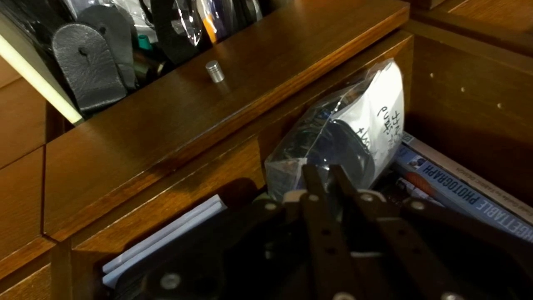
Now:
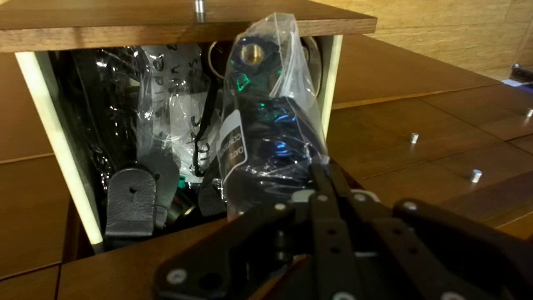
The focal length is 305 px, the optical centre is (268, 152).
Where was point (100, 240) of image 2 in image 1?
[78, 116]
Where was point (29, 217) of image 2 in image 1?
[13, 121]
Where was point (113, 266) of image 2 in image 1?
[92, 128]
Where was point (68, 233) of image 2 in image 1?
[50, 121]
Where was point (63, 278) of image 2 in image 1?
[49, 152]
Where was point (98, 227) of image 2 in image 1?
[68, 103]
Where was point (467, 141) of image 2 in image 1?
out of view
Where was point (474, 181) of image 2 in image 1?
out of view
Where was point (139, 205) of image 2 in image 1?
[99, 68]
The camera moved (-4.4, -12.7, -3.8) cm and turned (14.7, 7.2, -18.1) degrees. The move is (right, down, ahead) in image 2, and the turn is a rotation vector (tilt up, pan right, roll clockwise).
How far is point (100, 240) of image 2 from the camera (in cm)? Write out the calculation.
In image 1: (78, 116)
Lens distortion: small
With the camera's turn undone = (78, 116) rotated by (-14.7, -7.2, 18.1) degrees = (36, 126)
Disparity in y = 126 - 240 = -114 px
Pixels from centre = 126 - 152 = -26 px
Depth = (focal length * move down - pixels from centre * move ahead) / disparity = (305 * (-12.7) - (-26) * (-3.8)) / (-114) = (-3873.5 - 98.8) / (-114) = -3972.3 / (-114) = 34.8 cm
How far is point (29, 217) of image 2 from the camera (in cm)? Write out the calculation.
In image 1: (13, 121)
Lens distortion: small
With the camera's turn undone = (13, 121) rotated by (-14.7, -7.2, 18.1) degrees = (-38, 108)
Disparity in y = 108 - 217 = -109 px
Pixels from centre = 108 - 152 = -44 px
Depth = (focal length * move down - pixels from centre * move ahead) / disparity = (305 * (-12.7) - (-44) * (-3.8)) / (-109) = (-3873.5 - 167.2) / (-109) = -4040.7 / (-109) = 37.1 cm
